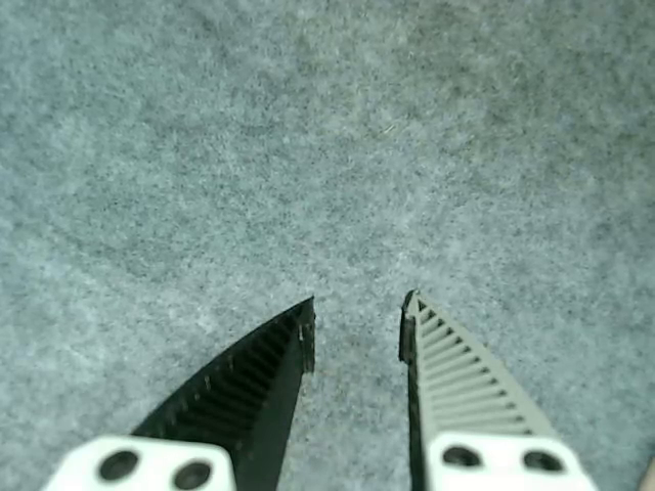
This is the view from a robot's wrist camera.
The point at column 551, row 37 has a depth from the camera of 15.0 cm.
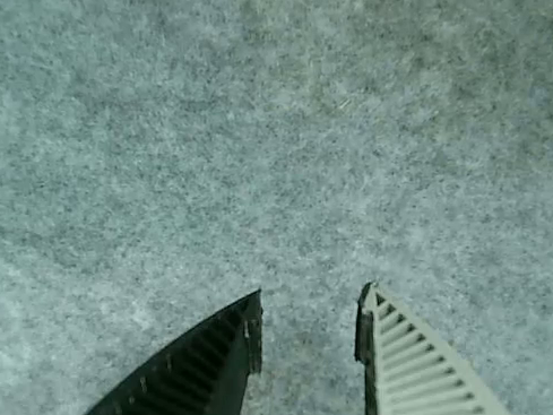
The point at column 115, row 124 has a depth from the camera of 13.8 cm.
